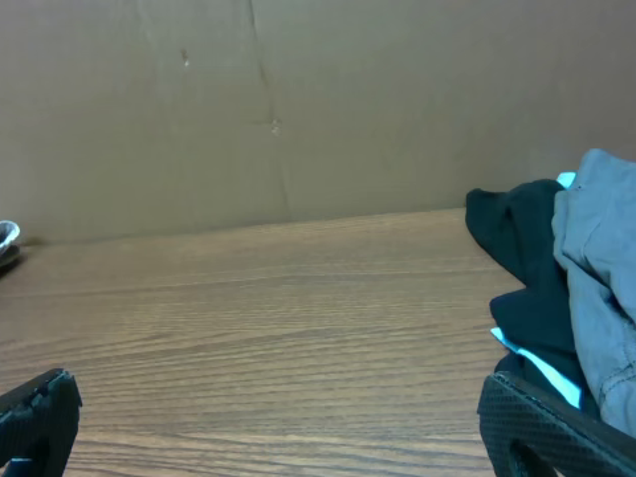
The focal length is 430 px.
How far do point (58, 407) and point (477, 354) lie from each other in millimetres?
338

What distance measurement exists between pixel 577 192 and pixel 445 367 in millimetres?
256

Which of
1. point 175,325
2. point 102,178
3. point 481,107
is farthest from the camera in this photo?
point 102,178

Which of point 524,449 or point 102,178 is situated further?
point 102,178

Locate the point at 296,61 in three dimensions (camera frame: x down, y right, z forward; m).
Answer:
(-0.230, -0.029, 0.558)

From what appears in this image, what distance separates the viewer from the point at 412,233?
566 millimetres

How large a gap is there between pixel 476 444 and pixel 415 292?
0.179 meters

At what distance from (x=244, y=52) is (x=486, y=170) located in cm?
36.7

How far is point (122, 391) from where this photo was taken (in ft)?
1.184

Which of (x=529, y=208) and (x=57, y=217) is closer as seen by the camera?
(x=529, y=208)

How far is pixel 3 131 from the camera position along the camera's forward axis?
1.993ft

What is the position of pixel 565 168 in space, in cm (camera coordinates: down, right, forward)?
(-9.5, 33.5, 61.5)

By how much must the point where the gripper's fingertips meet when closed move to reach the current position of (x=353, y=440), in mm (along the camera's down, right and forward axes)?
(104, 33, 204)

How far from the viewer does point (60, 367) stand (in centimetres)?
39.9

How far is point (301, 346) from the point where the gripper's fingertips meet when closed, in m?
0.304

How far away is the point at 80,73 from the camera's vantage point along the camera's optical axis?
567 millimetres

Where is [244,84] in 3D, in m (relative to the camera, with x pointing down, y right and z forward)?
(-0.208, -0.100, 0.571)

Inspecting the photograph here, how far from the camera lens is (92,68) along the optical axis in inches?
22.16

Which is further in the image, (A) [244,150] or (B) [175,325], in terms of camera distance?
(A) [244,150]

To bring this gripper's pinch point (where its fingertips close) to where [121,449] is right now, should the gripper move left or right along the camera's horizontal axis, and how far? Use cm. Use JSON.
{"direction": "left", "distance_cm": 13.8}

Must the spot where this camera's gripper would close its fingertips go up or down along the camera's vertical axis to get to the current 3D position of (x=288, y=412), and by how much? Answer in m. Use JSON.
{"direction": "down", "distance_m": 0.098}

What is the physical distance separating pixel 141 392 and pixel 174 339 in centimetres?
6.9

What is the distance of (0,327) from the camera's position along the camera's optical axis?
0.476m

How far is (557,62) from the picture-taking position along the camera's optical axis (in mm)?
554

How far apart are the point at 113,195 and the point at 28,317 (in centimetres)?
23.2

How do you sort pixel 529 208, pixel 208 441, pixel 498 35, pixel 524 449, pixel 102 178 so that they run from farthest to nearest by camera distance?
pixel 102 178 > pixel 498 35 > pixel 529 208 > pixel 208 441 > pixel 524 449

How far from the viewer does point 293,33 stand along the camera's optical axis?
543 mm
